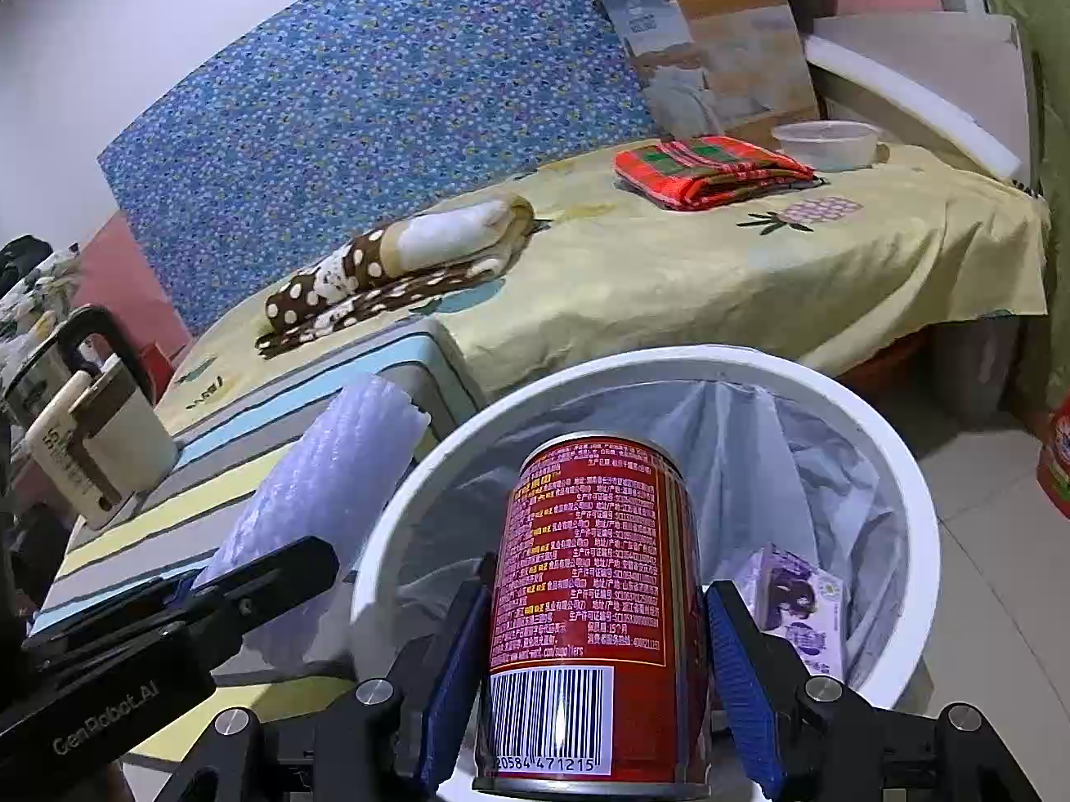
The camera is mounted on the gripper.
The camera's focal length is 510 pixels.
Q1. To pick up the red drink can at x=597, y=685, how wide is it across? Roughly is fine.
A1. around 5 centimeters

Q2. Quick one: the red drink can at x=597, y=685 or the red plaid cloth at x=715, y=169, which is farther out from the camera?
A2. the red plaid cloth

